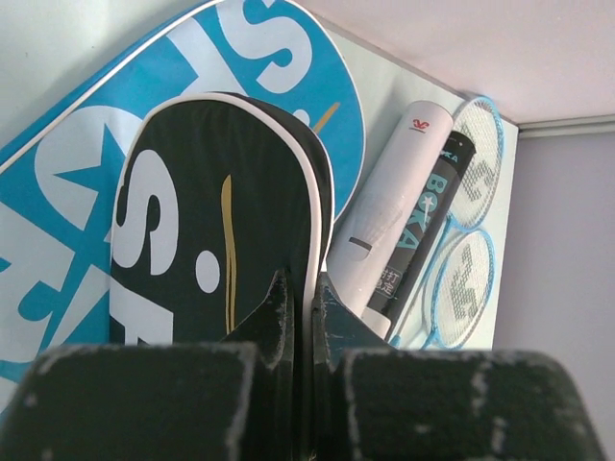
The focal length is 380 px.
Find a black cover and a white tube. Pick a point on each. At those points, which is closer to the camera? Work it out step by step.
Black cover: at (208, 139), depth ≈ 18.0 cm
White tube: at (368, 235), depth ≈ 40.9 cm
Depths: 18.0 < 40.9
Closer to the camera: black cover
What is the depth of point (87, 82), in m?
0.256
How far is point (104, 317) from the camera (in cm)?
28.2
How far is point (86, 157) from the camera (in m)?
0.261
